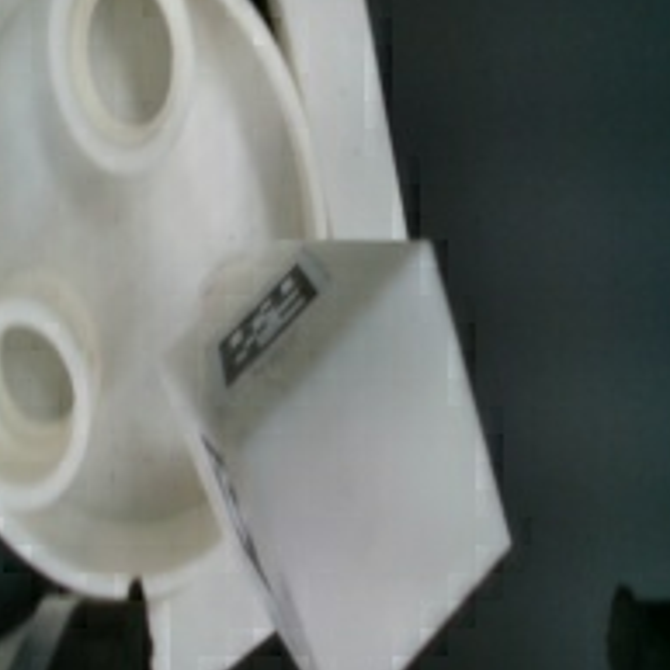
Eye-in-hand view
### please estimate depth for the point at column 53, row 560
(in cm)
Approximately 14.6 centimeters

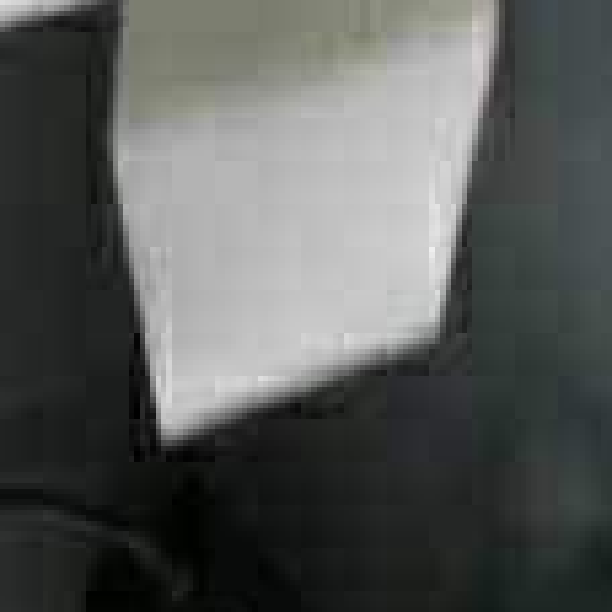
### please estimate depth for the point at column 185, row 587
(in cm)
Approximately 26.9 centimeters

